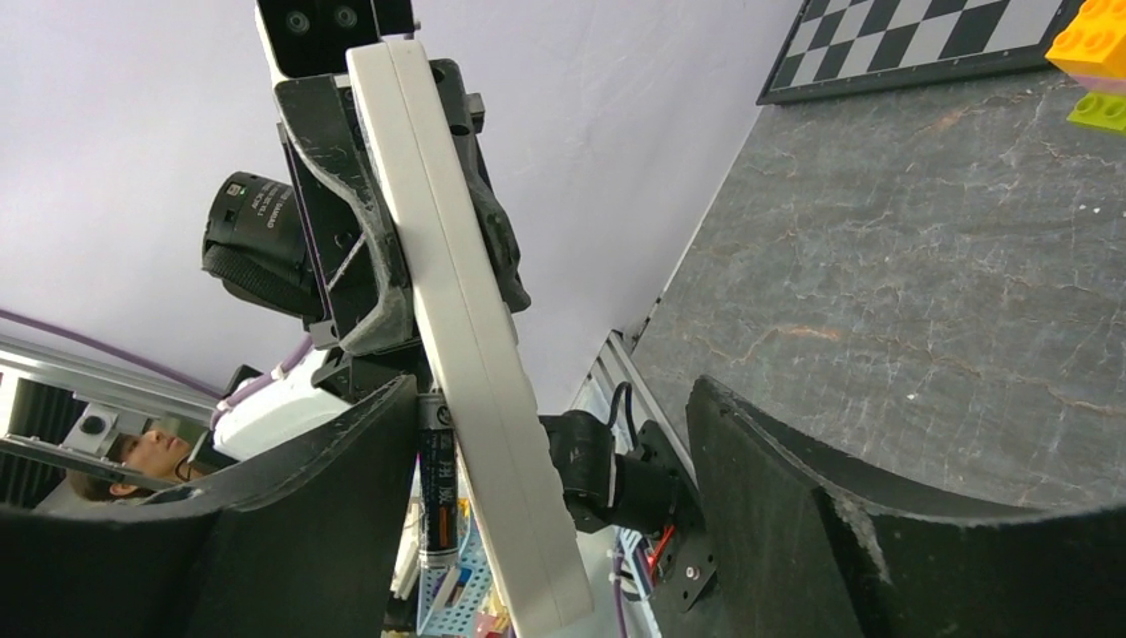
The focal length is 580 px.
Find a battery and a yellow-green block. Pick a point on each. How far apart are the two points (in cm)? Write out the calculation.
Battery: pixel (440, 444), depth ~ 13.4 cm
Yellow-green block: pixel (1089, 113), depth ~ 30.0 cm
Gap across the image ~ 33.6 cm
Depth gap = 30.0 - 13.4 = 16.6 cm
Total distance = sqrt(gap across the image**2 + depth gap**2) = sqrt(33.6**2 + 16.6**2) = 37.5 cm
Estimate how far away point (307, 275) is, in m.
0.283
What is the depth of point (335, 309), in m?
0.196
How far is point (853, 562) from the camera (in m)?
0.066
